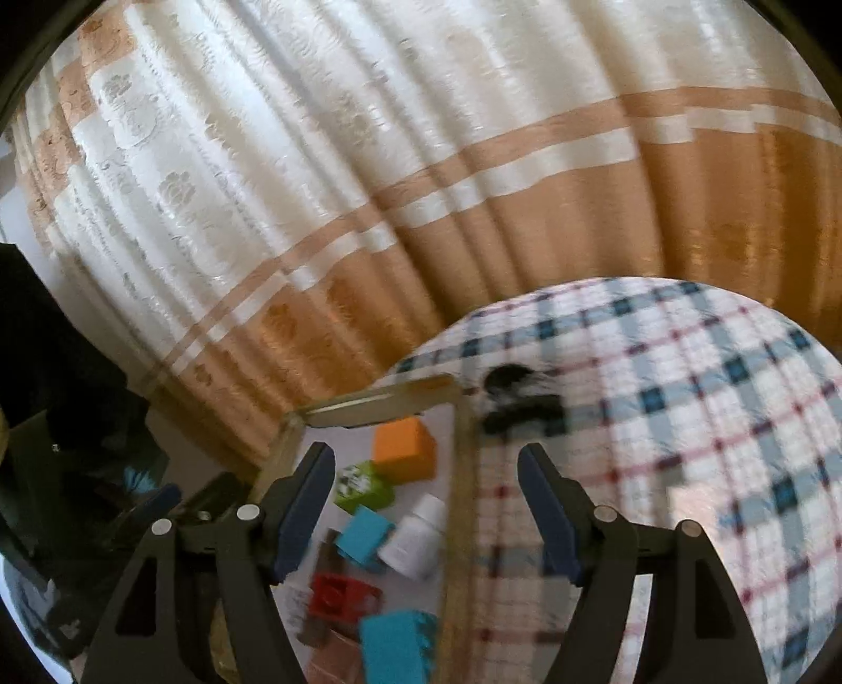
<question>Compared with 21 millimeters, is the orange cube at pixel column 404, row 447 wider? Return JSON.</question>
<answer>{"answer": true}</answer>
<question>Where the plaid cloth at pixel column 685, row 385 is the reference, is the orange cube at pixel column 404, row 447 right or left of it in the photo? Return JSON.</question>
<answer>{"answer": "left"}</answer>
<question>Compared to the white bottle, does the plaid cloth at pixel column 685, row 385 lie to the left or the right in this wrist-camera image? Return JSON.</question>
<answer>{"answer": "right"}</answer>
<question>Starting at the plaid cloth at pixel column 685, row 385 in the picture, would you move down or up to reach the white bottle? Return JSON.</question>
<answer>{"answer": "down"}</answer>
